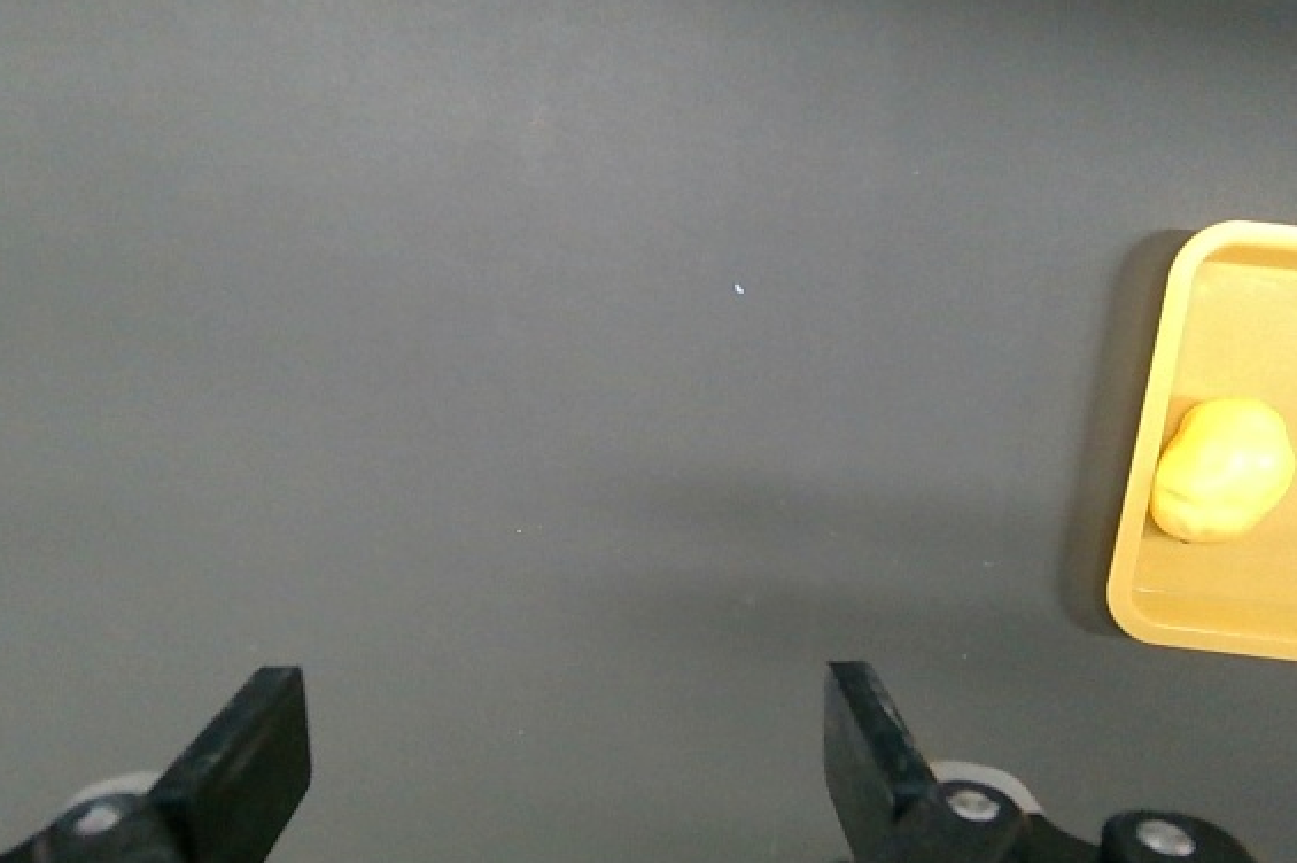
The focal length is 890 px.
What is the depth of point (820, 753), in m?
0.607
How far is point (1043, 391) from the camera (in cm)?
56.2
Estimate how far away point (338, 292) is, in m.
0.576
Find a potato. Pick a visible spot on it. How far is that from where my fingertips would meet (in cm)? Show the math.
Where the fingertips would meet: at (568, 722), depth ~ 16.4 cm
Potato: at (1222, 471), depth ~ 51.3 cm
Forward = object depth - fingertip depth = 51.3 - 16.4 = 34.9 cm
Right of the fingertips ~ 35.8 cm
Down from the fingertips ~ -1.3 cm
Straight-line distance = sqrt(forward**2 + right**2 + down**2) = sqrt(34.9**2 + 35.8**2 + (-1.3)**2) = 50.0 cm
